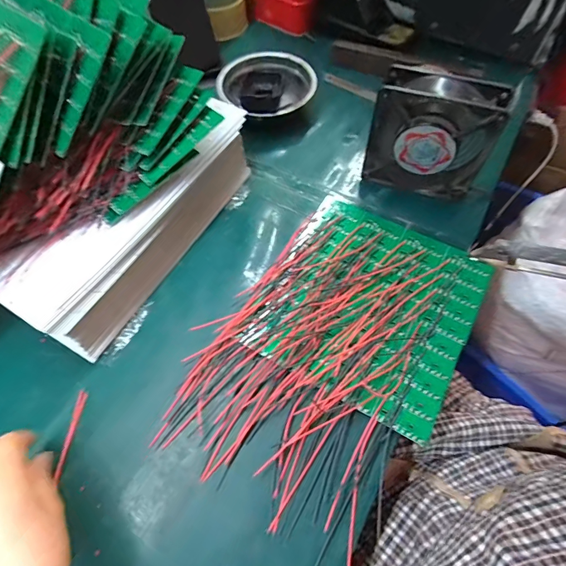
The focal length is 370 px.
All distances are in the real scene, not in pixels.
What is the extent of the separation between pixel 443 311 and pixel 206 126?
29.0 centimetres

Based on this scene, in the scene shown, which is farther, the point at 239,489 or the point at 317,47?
the point at 317,47

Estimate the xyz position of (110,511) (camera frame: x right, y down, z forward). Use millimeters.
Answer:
(-135, 178, 292)

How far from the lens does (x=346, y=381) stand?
1.081 ft

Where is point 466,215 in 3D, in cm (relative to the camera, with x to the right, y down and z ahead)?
(23.0, -8.4, 47.0)

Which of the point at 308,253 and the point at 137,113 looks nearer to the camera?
the point at 137,113

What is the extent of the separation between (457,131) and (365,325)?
0.22 meters

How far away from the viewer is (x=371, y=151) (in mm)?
421

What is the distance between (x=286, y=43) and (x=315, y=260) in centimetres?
41.0

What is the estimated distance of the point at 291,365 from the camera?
1.089 feet

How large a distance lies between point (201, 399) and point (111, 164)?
0.734 ft

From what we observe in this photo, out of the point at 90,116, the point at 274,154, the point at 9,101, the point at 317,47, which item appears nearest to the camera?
the point at 9,101

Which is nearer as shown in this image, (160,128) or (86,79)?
(86,79)

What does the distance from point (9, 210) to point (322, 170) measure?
32.7 centimetres

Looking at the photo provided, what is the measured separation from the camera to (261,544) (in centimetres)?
27.7

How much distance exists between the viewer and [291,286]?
0.38 metres

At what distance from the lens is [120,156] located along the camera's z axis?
0.34m

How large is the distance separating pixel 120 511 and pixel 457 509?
0.28m

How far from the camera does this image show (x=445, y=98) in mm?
342

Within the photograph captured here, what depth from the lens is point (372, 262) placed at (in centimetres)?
39.4

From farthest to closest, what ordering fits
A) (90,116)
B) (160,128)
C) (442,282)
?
(442,282) → (160,128) → (90,116)

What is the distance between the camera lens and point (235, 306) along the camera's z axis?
1.199ft

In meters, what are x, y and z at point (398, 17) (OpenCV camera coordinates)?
(0.180, -0.413, 0.583)
